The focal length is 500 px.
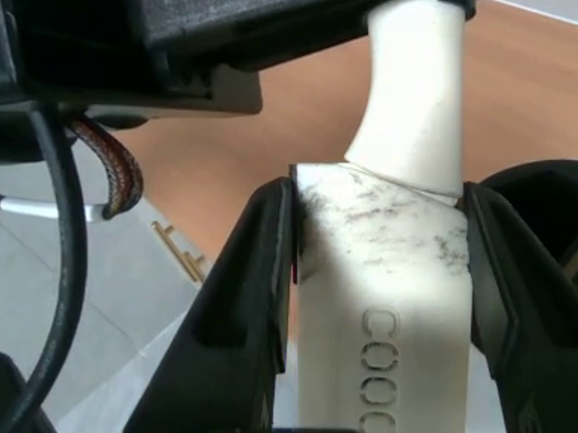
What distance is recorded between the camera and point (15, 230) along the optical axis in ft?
3.34

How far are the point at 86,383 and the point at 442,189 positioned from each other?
4.604 feet

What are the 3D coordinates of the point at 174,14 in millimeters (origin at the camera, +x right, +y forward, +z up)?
(-31, 137, 55)

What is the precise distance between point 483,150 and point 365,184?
0.49 m

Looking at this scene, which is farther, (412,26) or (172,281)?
(172,281)

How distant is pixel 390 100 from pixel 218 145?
1.972 ft

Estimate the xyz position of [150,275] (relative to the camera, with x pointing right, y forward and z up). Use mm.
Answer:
(-346, 1294, -147)

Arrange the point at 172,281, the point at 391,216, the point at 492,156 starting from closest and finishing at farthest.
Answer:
the point at 391,216, the point at 492,156, the point at 172,281

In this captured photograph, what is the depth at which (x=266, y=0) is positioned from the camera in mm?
132

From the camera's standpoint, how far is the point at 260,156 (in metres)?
0.68

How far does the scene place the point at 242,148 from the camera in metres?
0.70

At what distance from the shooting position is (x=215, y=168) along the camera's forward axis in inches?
27.23

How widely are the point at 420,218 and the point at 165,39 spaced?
0.281 feet

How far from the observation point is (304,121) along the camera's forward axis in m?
0.71

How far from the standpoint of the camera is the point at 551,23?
69.2 cm

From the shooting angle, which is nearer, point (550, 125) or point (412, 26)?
point (412, 26)

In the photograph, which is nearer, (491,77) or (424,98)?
(424,98)

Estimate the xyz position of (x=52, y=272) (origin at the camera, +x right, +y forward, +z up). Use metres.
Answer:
(-0.498, 1.106, -0.117)

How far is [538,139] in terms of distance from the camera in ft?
1.87

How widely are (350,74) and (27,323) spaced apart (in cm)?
88.6

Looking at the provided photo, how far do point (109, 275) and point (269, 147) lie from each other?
0.69 meters

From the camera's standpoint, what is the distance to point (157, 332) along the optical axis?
1.41m

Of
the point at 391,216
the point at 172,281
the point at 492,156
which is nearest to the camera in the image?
the point at 391,216
